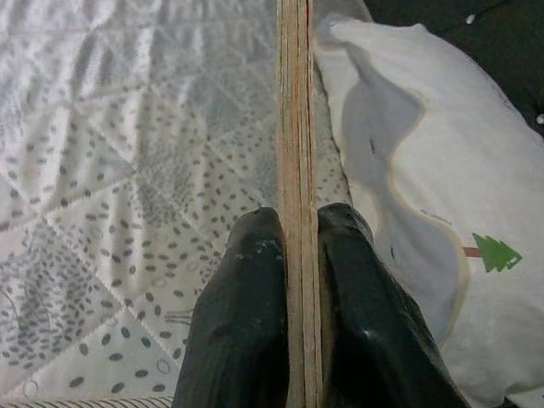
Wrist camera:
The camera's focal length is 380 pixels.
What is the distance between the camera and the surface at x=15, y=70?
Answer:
37.1cm
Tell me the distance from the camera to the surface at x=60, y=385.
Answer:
24.7cm
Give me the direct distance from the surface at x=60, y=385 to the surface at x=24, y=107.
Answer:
25.3cm
